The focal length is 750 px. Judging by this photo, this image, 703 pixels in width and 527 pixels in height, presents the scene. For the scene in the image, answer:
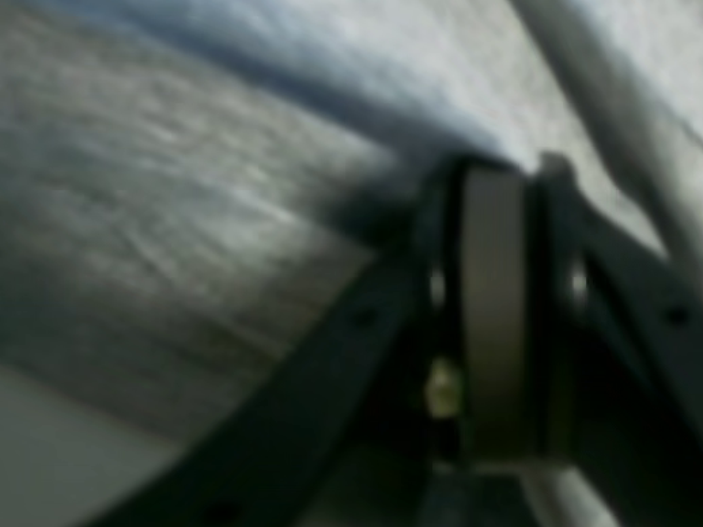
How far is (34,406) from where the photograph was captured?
139 mm

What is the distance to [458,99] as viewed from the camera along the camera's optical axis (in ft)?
0.330

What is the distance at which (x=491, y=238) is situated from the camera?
0.304 feet

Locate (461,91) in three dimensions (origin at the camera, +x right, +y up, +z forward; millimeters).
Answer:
(15, 23, 101)

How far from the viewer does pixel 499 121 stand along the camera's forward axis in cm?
10.3

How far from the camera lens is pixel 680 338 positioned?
0.073 meters

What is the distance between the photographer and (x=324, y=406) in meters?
0.072

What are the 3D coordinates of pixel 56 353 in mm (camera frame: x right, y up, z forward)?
(-45, -14, 133)

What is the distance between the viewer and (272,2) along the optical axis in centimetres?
9.4

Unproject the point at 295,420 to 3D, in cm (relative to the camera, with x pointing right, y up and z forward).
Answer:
(-0.4, -1.4, 7.1)

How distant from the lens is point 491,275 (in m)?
0.091

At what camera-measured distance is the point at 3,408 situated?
0.453 feet
